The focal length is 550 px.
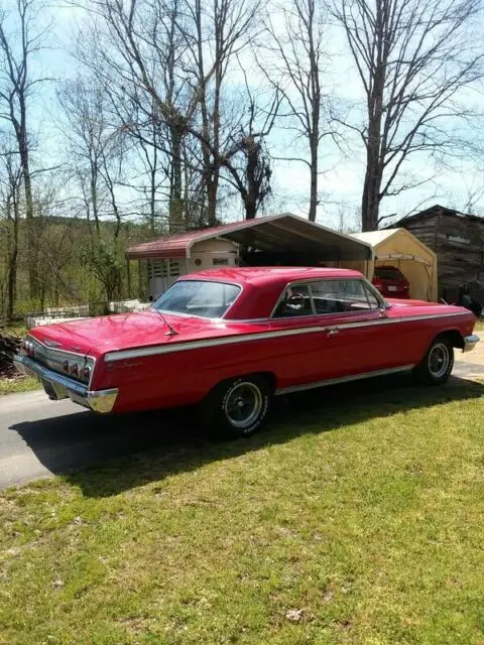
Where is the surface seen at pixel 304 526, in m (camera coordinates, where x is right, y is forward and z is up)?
(0.39, 3.51, -1.30)

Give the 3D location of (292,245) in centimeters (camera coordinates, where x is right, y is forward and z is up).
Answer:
(142, 1538, 215)

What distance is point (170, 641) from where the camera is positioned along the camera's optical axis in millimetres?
2467

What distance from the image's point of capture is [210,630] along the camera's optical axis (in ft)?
8.32

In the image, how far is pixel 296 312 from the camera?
5840 mm

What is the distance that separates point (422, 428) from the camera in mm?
5523

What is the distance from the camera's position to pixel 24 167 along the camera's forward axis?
1794 cm

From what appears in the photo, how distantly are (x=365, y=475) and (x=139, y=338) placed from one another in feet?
7.19

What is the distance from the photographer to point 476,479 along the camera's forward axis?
14.1 feet

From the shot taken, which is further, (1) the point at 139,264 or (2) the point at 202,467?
(1) the point at 139,264

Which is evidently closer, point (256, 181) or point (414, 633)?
point (414, 633)

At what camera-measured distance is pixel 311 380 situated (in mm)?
5840

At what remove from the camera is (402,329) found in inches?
267

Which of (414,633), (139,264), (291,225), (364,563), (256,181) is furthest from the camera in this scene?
(256,181)

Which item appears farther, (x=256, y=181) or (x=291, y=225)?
(x=256, y=181)

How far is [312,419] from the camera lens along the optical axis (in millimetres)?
5910

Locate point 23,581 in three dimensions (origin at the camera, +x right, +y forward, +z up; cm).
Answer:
(-117, 296, -139)

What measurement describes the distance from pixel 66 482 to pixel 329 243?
38.2ft

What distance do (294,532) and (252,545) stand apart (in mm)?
313

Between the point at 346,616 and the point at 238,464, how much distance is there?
6.71ft

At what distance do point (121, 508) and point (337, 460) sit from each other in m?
1.86

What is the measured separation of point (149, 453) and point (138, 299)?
42.5 ft

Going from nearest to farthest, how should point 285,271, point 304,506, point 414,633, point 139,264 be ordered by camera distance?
point 414,633, point 304,506, point 285,271, point 139,264
